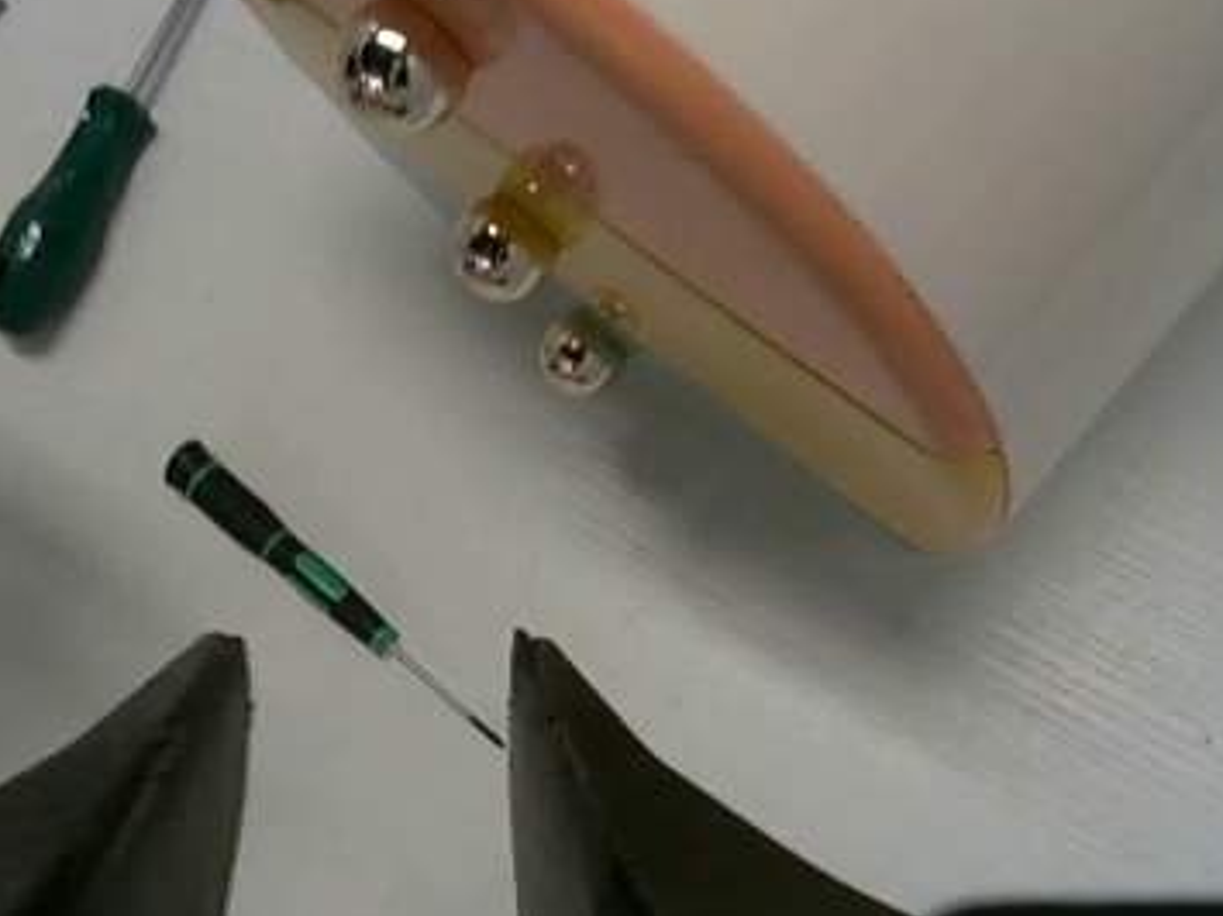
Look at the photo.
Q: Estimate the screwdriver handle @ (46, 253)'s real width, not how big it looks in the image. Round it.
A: It measures about 3 cm.
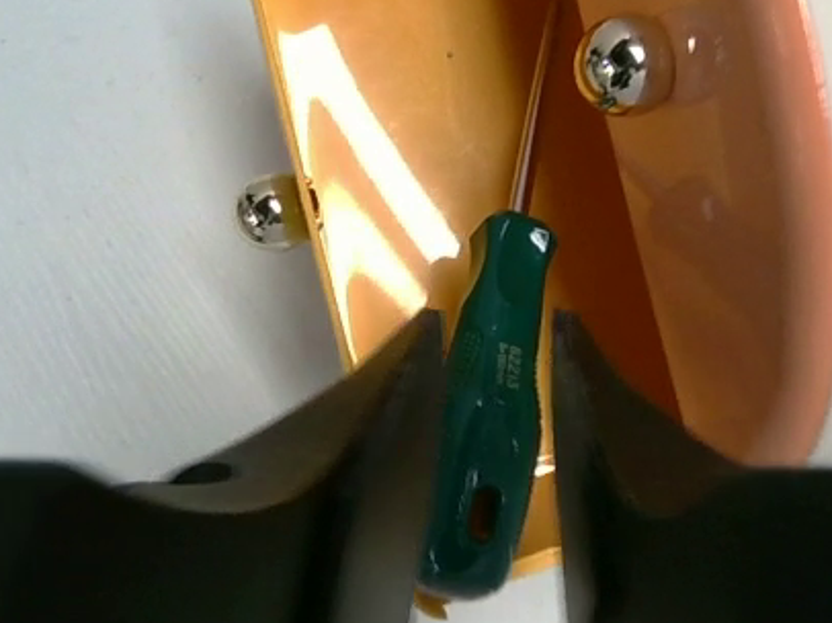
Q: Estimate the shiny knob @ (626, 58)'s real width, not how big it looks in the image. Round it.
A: It measures about 2 cm.
